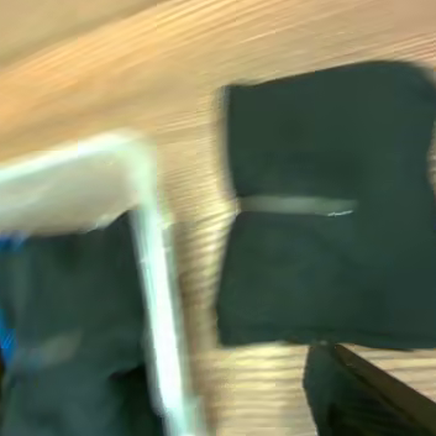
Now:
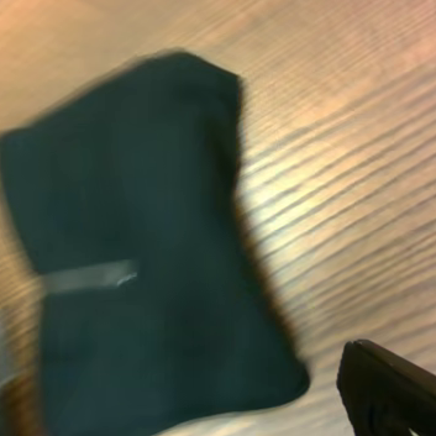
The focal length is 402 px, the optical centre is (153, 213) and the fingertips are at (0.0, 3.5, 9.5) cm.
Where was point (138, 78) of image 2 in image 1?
[378, 73]
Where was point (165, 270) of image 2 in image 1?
[376, 215]
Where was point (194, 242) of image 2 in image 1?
[407, 201]
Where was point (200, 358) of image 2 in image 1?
[381, 292]
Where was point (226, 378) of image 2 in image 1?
[396, 315]
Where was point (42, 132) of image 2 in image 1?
[273, 91]
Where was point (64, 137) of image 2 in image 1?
[299, 99]
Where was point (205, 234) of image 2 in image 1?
[417, 197]
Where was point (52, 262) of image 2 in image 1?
[257, 188]
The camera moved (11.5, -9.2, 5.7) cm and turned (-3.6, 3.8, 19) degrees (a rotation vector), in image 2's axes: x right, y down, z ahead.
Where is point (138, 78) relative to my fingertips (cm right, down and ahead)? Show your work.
In image 1: (378, 73)
Lens distortion: small
Corrected for the turn = (378, 73) rotated by (3.6, -3.8, -19) degrees = (290, -13)
Shift in x = 290 − 138 = 152 px
Pixels from centre = 290 − 153 = 137 px
Depth = (focal length × move right − pixels from centre × move ahead) / shift = (402 × 11.5 − 137 × 5.7) / 152 = (4623 − 780.9) / 152 = 3842.1 / 152 = 25.3 cm
Right of the camera = (x − centre x) × depth / focal length = (138 − 153) × 25.3 / 402 = -0.9 cm
Down from the camera = (y − centre y) × depth / focal length = (78 − 213) × 25.3 / 402 = -8.5 cm
From the fingertips = (right, down, depth) − fingertips = (-0.9, -8.5, 25.3) − (0.0, 3.5, 9.5) = (-0.9, -12.0, 15.8) cm
If I closed now, would that point be between the fingertips? no
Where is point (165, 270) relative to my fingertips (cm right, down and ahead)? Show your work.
In image 1: (376, 215)
Lens distortion: small
Corrected for the turn = (376, 215) rotated by (3.6, -3.8, -19) degrees = (329, 124)
Shift in x = 329 − 165 = 164 px
Pixels from centre = 329 − 153 = 176 px
Depth = (focal length × move right − pixels from centre × move ahead) / shift = (402 × 11.5 − 176 × 5.7) / 164 = (4623 − 1003.2) / 164 = 3619.8 / 164 = 22.1 cm
Right of the camera = (x − centre x) × depth / focal length = (165 − 153) × 22.1 / 402 = 0.7 cm
Down from the camera = (y − centre y) × depth / focal length = (270 − 213) × 22.1 / 402 = 3.1 cm
From the fingertips = (right, down, depth) − fingertips = (0.7, 3.1, 22.1) − (0.0, 3.5, 9.5) = (0.7, -0.4, 12.6) cm
If I closed now, would that point be between the fingertips? no
